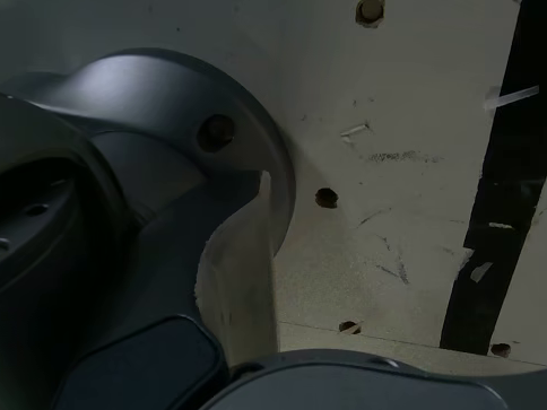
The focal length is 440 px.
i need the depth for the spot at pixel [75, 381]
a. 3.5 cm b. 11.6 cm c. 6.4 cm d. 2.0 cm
c
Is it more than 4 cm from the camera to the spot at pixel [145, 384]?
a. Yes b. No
a
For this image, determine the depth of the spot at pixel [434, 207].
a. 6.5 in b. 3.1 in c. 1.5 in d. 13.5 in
a
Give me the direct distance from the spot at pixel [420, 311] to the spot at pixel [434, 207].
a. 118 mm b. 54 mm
b
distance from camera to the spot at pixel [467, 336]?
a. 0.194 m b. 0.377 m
a
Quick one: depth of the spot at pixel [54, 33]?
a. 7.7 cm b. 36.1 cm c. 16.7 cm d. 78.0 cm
c
